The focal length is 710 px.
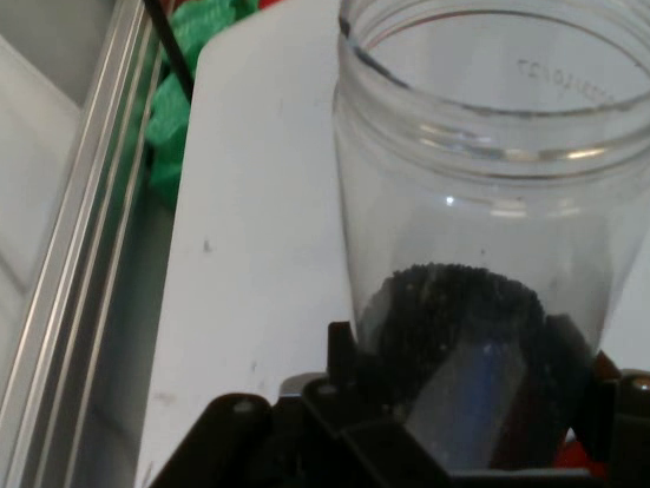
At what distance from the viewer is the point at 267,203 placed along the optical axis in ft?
1.874

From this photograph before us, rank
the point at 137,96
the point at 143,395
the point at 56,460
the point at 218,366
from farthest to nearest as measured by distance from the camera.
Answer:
1. the point at 137,96
2. the point at 143,395
3. the point at 56,460
4. the point at 218,366

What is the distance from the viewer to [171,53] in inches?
29.88

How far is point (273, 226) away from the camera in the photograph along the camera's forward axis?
0.551 metres

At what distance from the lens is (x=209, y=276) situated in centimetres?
55.5

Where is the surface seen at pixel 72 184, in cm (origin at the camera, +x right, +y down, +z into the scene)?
(-27.1, -6.4, 76.9)

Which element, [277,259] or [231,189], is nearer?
[277,259]

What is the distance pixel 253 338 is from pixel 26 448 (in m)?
0.216

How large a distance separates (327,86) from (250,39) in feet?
0.513

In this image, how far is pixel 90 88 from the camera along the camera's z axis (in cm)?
87.8

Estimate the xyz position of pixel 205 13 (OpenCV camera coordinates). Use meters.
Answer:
(-0.157, -0.305, 0.941)

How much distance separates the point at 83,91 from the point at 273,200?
43.4cm

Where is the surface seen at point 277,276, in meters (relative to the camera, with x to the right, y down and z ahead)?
(-0.034, 0.024, 0.518)

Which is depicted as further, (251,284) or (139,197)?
(139,197)

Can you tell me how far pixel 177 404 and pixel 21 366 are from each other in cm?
20.6

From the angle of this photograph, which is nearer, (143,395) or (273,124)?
(273,124)

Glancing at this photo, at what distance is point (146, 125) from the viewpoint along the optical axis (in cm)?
85.7

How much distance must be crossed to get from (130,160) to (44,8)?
9.14 inches

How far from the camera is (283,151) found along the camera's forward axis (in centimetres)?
59.9

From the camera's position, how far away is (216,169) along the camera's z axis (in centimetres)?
63.2

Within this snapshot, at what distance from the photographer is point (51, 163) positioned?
0.796 m

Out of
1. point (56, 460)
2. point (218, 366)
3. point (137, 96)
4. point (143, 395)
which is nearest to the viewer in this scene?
point (218, 366)

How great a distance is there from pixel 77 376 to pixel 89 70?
44.7 centimetres
